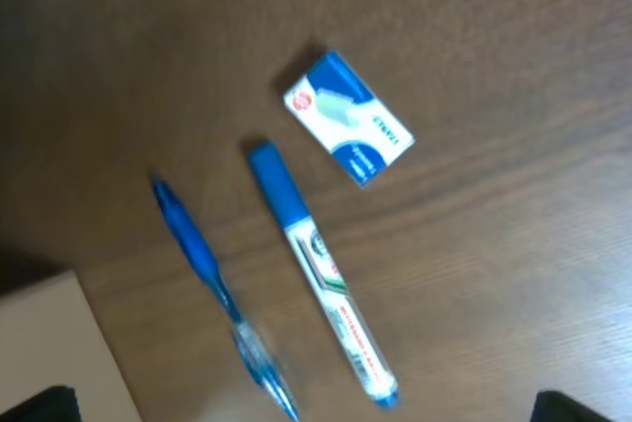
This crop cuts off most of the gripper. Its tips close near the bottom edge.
Input: How far is the marker at <283, 197> from my fingertips? I need it in cm. Just the number.
Output: 13.9
Input: Is the closest approach of the TCP's axis to the eraser at <333, 102> within 2 cm?
Output: no
Input: What's the forward offset of the eraser at <333, 102> from the fingertips along the tool axis? I need it in cm. Just the number.
Output: 14.1
Input: Going 7.2 cm along the direction the fingers point: short of the blue pen at <260, 363> still?
Output: yes
Input: Within 4 cm, is the end effector aimed at the blue pen at <260, 363>?
Output: no
